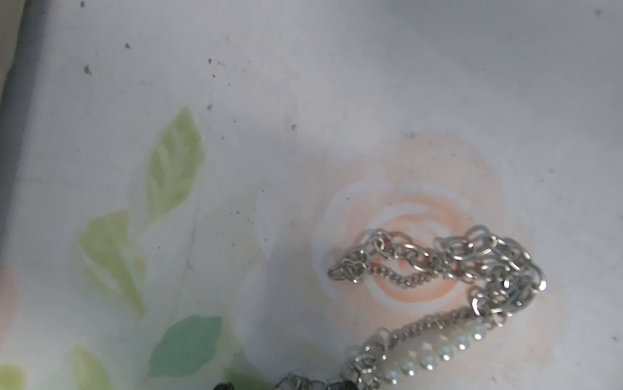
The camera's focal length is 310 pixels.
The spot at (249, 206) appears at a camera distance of 9.1 cm.
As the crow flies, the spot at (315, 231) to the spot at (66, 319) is 7.9 cm.
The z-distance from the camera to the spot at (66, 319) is 8.7 cm.
